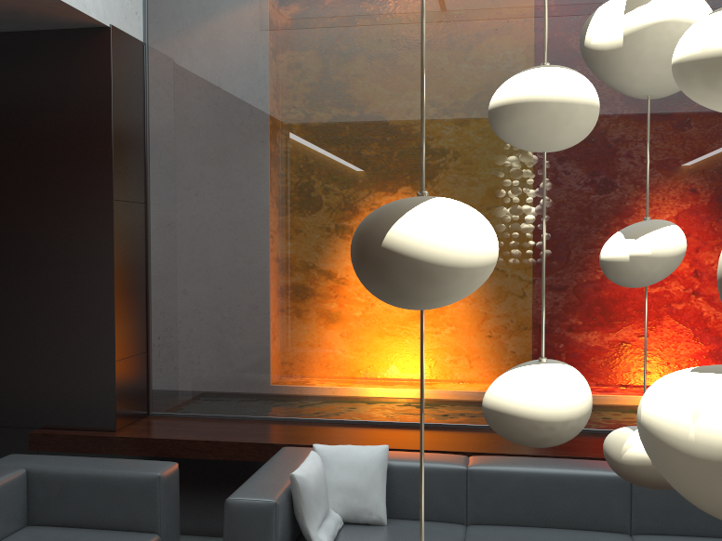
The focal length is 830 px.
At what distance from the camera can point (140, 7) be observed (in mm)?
5260

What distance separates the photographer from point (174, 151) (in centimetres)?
529

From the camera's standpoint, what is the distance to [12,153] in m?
4.96

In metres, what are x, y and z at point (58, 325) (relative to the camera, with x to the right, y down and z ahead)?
(-1.82, 0.33, 4.95)

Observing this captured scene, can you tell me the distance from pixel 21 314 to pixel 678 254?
16.0ft

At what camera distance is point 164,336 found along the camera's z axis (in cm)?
534

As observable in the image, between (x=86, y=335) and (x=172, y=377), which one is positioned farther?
(x=172, y=377)

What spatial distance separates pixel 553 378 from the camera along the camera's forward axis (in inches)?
22.7

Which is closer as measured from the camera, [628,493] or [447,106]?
[628,493]

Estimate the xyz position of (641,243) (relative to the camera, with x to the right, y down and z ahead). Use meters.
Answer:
(0.24, -0.02, 0.72)

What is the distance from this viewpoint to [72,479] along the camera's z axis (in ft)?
12.7

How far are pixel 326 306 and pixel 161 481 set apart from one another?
5.53 ft

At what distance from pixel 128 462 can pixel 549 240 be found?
2670 mm

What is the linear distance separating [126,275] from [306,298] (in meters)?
1.11

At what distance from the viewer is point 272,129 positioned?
518cm

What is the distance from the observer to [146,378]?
534cm

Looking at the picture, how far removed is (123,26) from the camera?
502 centimetres

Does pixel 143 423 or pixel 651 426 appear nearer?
pixel 651 426

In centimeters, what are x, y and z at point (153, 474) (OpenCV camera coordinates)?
(-97, 95, 383)

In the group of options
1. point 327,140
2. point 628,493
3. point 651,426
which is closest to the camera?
point 651,426

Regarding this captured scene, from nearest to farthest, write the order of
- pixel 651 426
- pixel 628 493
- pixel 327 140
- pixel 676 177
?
pixel 651 426 < pixel 628 493 < pixel 676 177 < pixel 327 140

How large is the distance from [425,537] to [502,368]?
59.2 inches

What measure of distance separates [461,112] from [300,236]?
1247 mm
